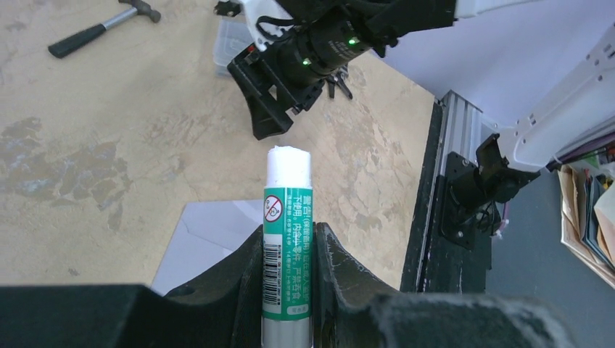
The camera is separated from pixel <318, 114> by 55 cm.
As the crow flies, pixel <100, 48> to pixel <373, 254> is 50 cm.
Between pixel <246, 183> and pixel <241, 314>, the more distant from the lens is pixel <246, 183>.
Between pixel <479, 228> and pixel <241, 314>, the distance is 58 cm.
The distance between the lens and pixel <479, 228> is 56 cm.
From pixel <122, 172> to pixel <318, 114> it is 32 cm.
